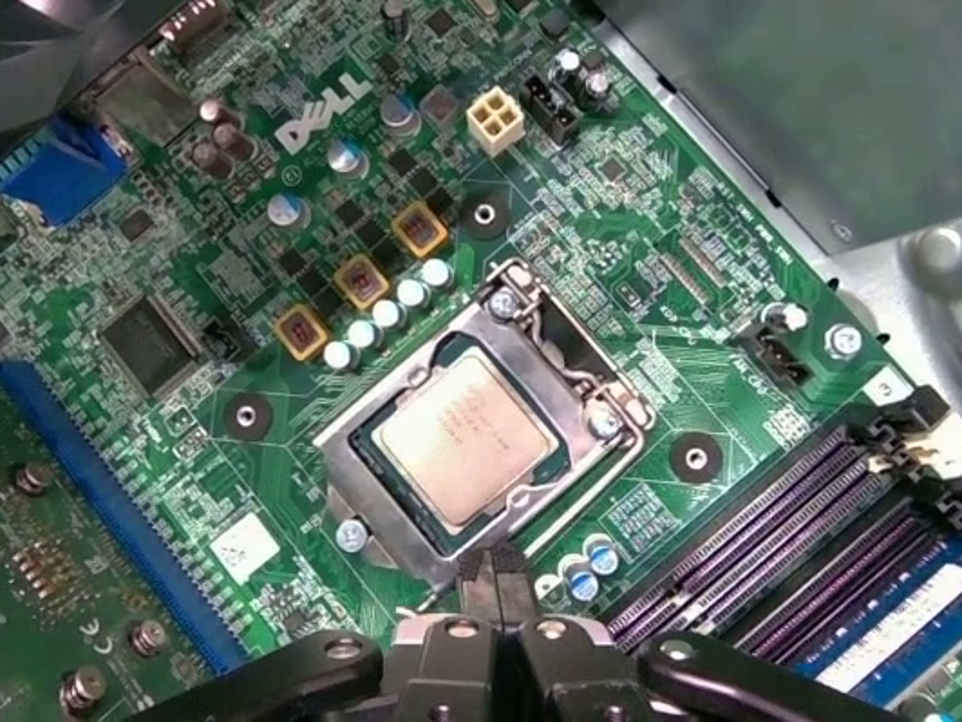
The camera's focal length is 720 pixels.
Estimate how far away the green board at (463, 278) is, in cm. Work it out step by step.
Actual size ≈ 15.9 cm
Edges: (176, 550), (653, 99)
Size in pixels = √((653 − 176)² + (550 − 99)²) = 656 px
Distance from the camera = focal length × actual size ÷ size in pixels = 720 × 15.9 ÷ 656 = 17.5 cm
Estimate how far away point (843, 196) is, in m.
0.152
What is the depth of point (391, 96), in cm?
16.9
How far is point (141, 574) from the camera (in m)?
0.159
